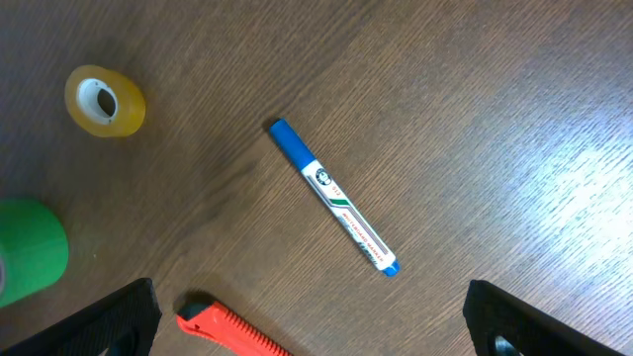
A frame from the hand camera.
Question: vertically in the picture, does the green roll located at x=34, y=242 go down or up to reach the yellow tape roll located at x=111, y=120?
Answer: Up

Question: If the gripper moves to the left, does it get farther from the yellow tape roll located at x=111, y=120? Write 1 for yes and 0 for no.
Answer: 0

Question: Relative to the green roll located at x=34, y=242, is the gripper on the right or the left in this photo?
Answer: Right

